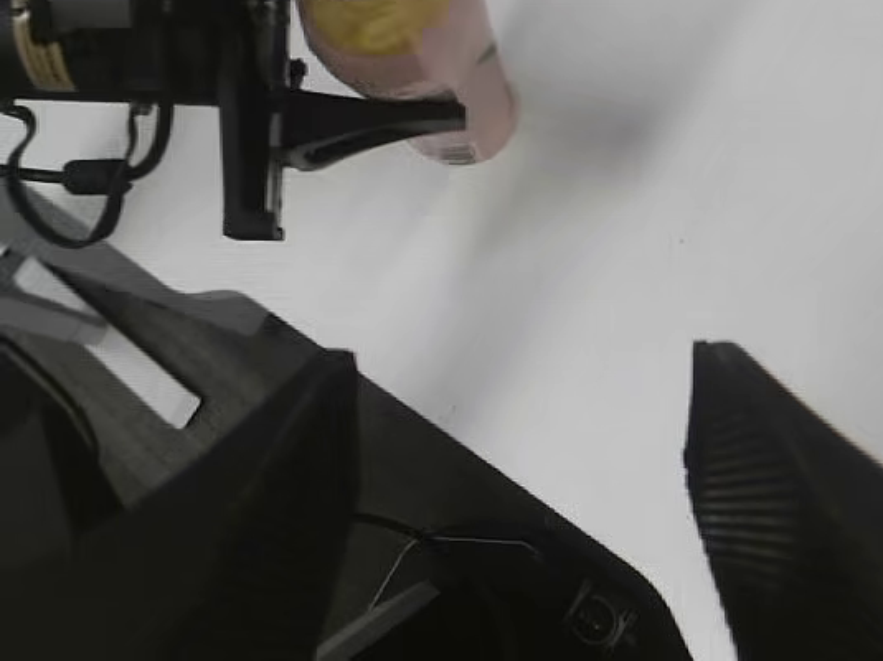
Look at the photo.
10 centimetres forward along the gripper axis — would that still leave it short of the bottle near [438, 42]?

Yes

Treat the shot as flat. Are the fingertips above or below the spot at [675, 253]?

Below

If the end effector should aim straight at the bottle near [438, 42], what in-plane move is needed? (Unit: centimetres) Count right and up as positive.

[-2.7, +1.5]

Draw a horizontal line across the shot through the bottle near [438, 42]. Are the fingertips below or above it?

Below

